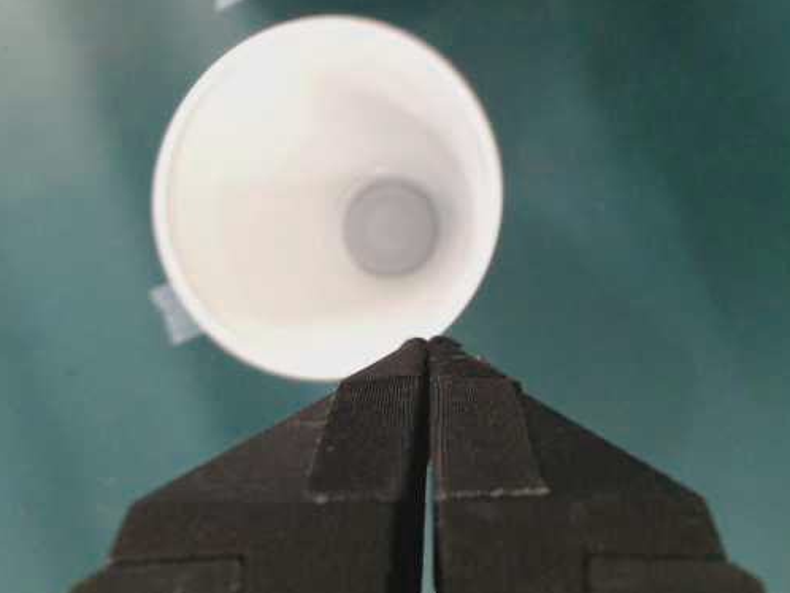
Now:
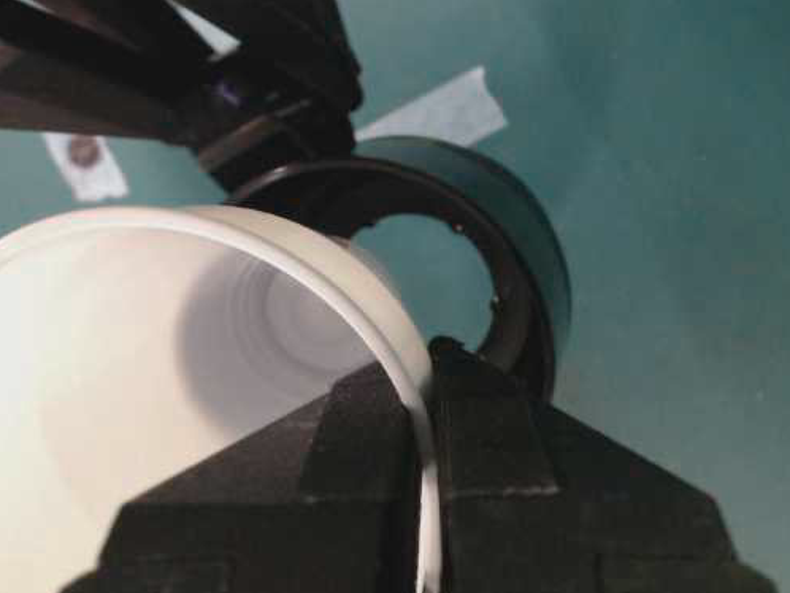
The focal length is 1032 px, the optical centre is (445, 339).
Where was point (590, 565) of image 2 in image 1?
on the gripper
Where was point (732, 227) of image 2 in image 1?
[583, 34]
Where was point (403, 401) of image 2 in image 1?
moved
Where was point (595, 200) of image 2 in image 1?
[454, 5]
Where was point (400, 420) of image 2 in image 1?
on the gripper
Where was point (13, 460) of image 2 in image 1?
out of view
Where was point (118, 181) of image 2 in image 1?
out of view
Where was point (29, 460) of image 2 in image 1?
out of view
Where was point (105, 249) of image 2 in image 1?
out of view
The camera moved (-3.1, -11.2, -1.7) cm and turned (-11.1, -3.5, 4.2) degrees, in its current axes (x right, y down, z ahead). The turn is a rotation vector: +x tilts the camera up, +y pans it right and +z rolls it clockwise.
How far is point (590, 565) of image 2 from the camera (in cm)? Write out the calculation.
Match in image 1: it moves with the camera, so can't triangulate
Estimated depth: about 8.0 cm
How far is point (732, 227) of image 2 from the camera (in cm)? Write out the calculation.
Match in image 1: (583, 34)
Lens distortion: small
With the camera's turn undone = (583, 34) rotated by (11.1, 3.5, -4.2) degrees = (629, -217)
Shift in y = -217 - 227 = -444 px
Pixels from centre = -217 - 339 = -556 px
Depth = (focal length * move down - pixels from centre * move ahead) / shift = (1032 * (-11.2) - (-556) * (-1.7)) / (-444) = (-11558.4 - 945.2) / (-444) = -12503.6 / (-444) = 28.2 cm
